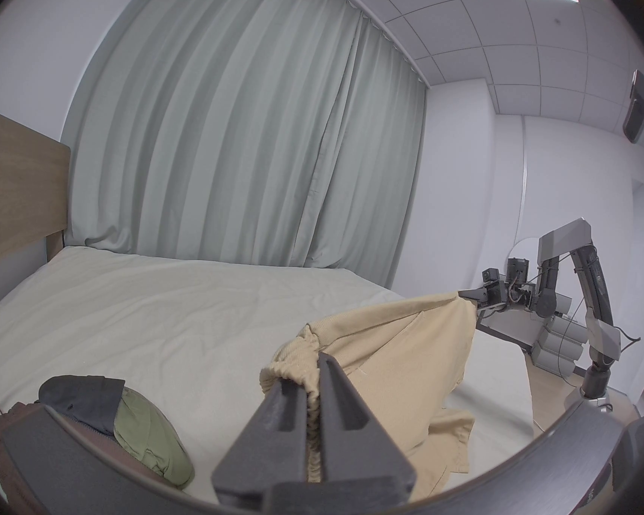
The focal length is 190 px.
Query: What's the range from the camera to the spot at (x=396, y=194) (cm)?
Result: The spot at (x=396, y=194) sits 191.8 cm from the camera.
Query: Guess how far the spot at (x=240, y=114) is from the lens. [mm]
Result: The spot at (x=240, y=114) is at a depth of 889 mm.
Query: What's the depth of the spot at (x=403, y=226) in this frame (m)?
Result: The spot at (x=403, y=226) appears at a camera distance of 2.148 m.
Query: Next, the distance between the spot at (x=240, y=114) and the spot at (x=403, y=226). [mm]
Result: As the crow flies, the spot at (x=240, y=114) to the spot at (x=403, y=226) is 1927 mm.
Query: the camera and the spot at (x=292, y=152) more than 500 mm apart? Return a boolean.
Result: true
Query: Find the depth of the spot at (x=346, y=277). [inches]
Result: The spot at (x=346, y=277) is at a depth of 57.3 in.
